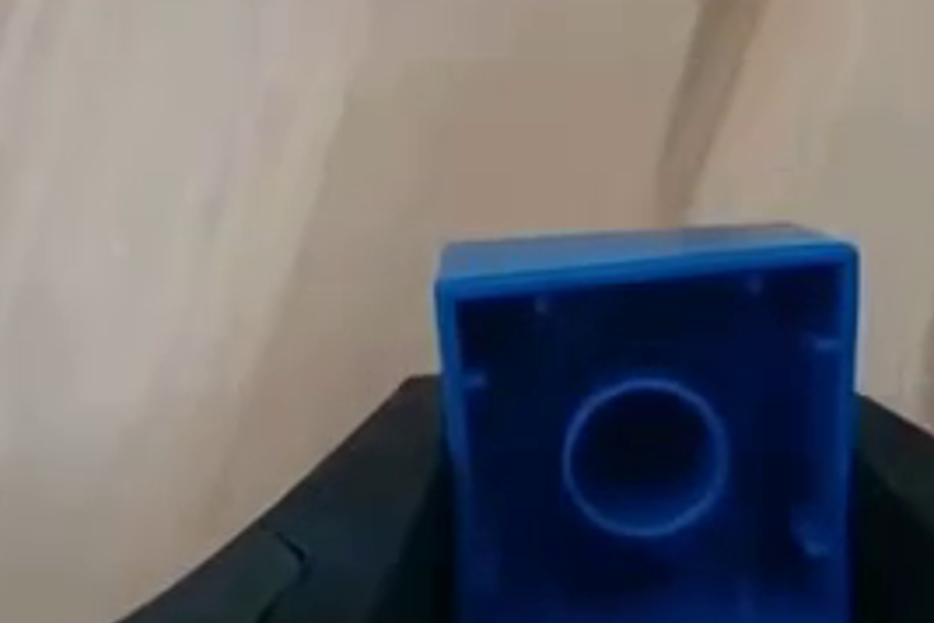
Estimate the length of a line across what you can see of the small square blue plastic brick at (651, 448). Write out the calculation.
Actual span ≈ 3.1 cm
Edge pixels: (451, 459), (853, 437)
Span in the image = √((853 - 451)² + (459 - 437)²) = 403 px
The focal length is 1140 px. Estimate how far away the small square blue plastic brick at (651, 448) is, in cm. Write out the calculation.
Depth = focal length × actual span / span in the image = 1140 × 3.1 / 403 = 8.8 cm
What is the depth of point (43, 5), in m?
0.153
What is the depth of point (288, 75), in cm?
15.7
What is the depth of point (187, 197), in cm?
15.3
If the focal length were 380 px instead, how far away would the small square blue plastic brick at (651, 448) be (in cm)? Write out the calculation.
Depth = focal length × actual span / span in the image = 380 × 3.1 / 403 = 2.9 cm
